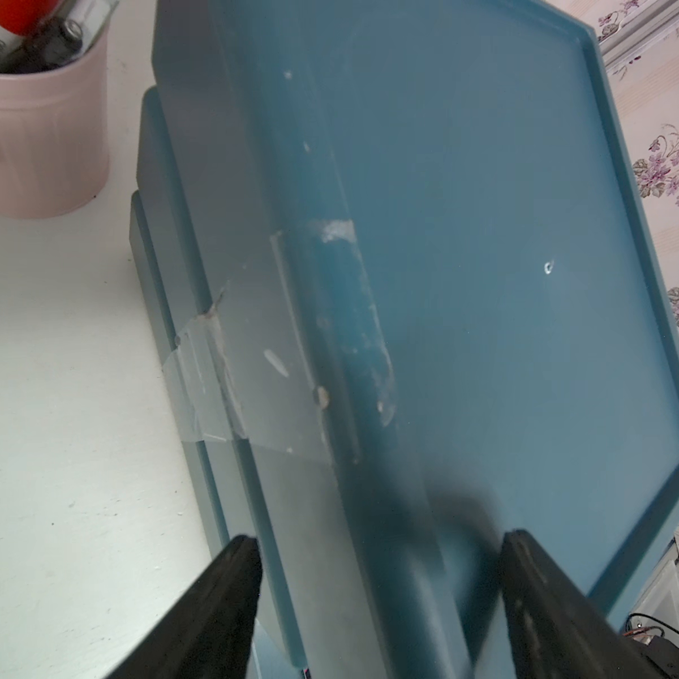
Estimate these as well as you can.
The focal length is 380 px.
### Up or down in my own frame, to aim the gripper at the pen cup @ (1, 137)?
up

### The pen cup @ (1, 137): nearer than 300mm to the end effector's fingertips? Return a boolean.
true

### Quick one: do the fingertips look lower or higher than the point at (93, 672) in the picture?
higher

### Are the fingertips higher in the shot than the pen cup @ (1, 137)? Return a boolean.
false

